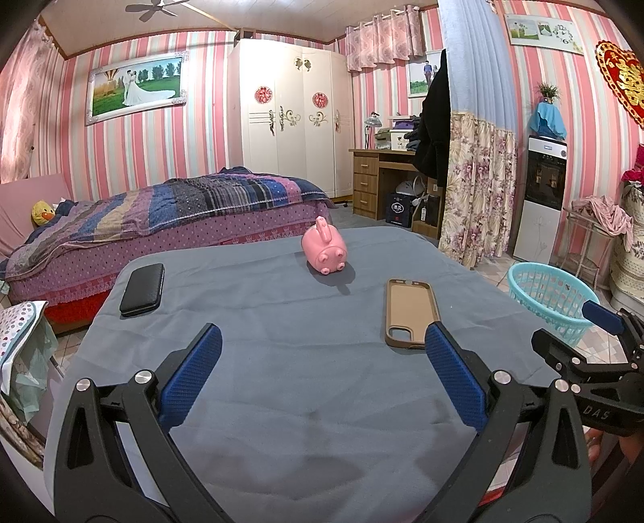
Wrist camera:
Question: Does moving the black case at x=143, y=289 to the image centre require decreasing its x-coordinate?
Answer: no

Question: With one ping from a sonar on the camera, would it pick up the echo off the white wardrobe at x=294, y=117 before the one off the pink toy pig at x=324, y=249?
Answer: no

